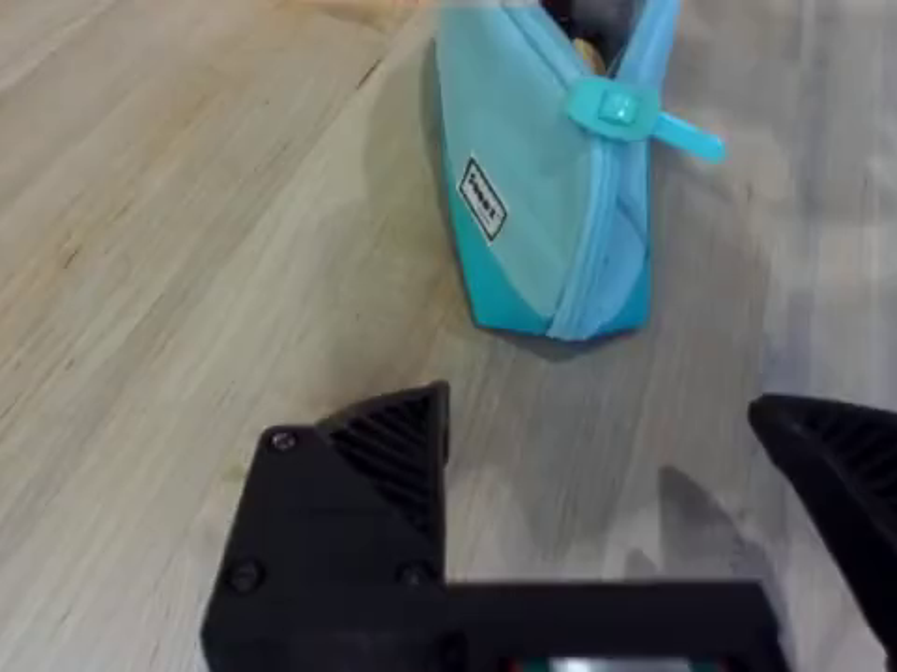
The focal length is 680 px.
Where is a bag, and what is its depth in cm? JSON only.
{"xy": [552, 124], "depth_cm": 24.0}
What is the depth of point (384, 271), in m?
0.298
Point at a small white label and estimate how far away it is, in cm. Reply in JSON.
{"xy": [477, 193], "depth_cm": 27.9}
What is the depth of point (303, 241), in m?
0.299
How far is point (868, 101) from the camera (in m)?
0.422
